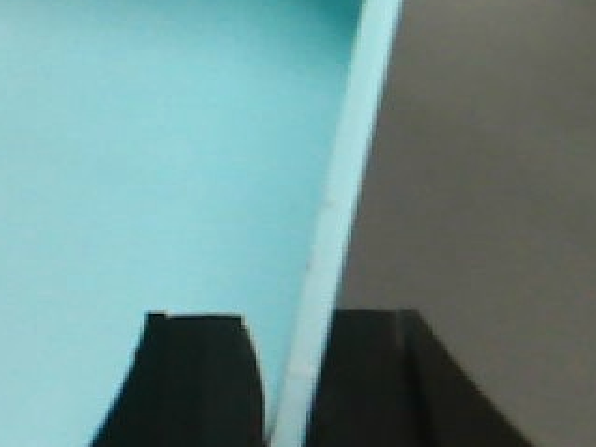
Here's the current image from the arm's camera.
Pixel (185,173) is how far from the camera? (Unit: cm) Format: JSON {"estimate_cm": 20.5}
Is it pixel (34,126) or pixel (268,393) that's farther from the camera? Format: JSON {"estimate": "pixel (34,126)"}
What's the camera's distance to pixel (51,419)? (Unit: cm) Format: JSON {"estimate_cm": 20.8}
distance from pixel (51,419) to pixel (129,182)? (Unit: cm) Format: JSON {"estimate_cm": 5.5}
Where along the depth axis is pixel (129,182), counting from the camera? (Unit: cm) Format: JSON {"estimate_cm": 20.5}
